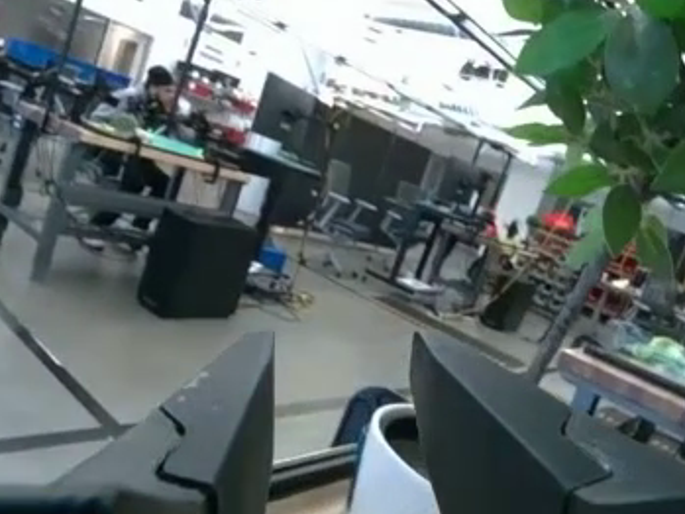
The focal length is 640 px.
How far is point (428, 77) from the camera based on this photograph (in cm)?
521.7

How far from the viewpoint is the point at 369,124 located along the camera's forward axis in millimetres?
5145

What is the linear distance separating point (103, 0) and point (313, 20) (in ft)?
5.357

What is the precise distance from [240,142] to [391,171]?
1.839m

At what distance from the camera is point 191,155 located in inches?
128.36

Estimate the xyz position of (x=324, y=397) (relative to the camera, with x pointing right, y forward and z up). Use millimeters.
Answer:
(-85, 2884, -634)

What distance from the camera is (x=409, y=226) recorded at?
5.267m

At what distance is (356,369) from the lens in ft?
10.988

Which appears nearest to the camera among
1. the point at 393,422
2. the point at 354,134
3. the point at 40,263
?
the point at 393,422

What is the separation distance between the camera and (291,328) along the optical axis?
3.620 metres

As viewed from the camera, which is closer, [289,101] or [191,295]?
[191,295]

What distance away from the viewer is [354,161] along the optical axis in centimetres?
521.0

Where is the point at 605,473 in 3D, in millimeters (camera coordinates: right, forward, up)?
(25, 62, -21)

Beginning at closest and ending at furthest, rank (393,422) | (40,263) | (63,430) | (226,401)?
1. (226,401)
2. (393,422)
3. (63,430)
4. (40,263)

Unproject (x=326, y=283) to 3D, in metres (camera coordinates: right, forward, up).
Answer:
(-0.129, 4.885, -0.202)

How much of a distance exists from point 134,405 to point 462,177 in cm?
363.2

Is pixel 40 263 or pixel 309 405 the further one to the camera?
pixel 40 263

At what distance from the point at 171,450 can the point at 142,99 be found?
368.6 centimetres

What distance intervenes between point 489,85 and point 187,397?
5.492 m

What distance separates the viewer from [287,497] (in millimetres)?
508

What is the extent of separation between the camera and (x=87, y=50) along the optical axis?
477.7 centimetres

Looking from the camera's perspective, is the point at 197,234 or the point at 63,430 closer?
the point at 63,430

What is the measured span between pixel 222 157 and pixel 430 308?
2.278m
